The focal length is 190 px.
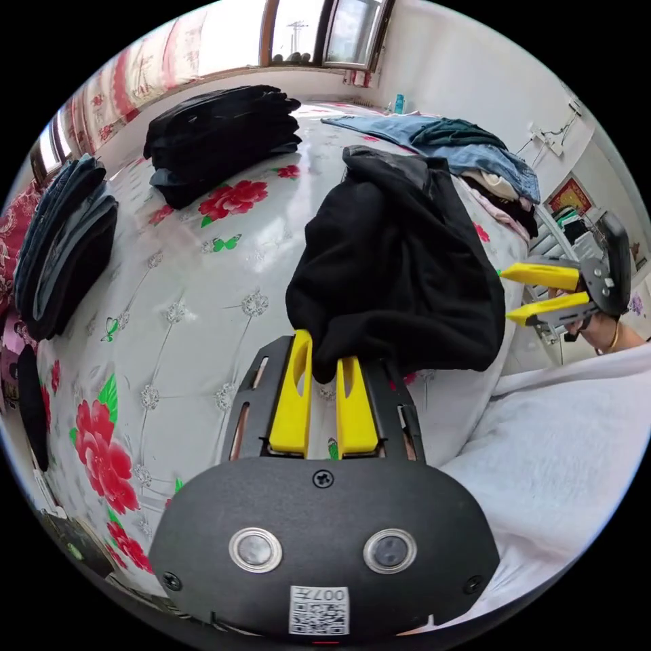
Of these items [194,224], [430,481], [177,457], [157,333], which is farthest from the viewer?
[194,224]

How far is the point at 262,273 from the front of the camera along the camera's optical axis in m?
0.272

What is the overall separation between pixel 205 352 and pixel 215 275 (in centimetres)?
12.4

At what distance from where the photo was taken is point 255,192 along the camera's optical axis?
0.345 metres

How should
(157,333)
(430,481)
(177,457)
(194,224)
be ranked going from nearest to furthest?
1. (430,481)
2. (177,457)
3. (157,333)
4. (194,224)

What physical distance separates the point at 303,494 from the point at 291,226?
0.364 meters

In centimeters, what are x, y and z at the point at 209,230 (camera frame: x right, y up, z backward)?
(-22.8, 19.3, -29.5)

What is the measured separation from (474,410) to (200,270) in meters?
0.496

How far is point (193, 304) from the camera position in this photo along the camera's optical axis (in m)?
0.243

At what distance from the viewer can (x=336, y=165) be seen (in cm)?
41.6

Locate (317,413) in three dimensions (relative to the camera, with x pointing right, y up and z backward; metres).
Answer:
(-0.013, -0.098, -0.216)

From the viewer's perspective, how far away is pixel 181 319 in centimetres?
23.3

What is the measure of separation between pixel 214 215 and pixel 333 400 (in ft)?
1.364

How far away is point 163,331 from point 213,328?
90 mm

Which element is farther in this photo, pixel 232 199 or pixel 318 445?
pixel 232 199

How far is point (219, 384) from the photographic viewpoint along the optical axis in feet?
0.698

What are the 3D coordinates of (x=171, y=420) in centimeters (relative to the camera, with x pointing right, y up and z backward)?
(-20.9, -11.8, -18.5)

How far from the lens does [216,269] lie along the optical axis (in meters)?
0.267

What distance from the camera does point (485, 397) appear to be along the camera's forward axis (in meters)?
0.238

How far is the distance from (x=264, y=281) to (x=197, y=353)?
14.1 cm

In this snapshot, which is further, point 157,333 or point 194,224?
point 194,224

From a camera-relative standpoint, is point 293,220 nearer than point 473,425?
No

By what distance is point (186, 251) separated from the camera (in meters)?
0.275
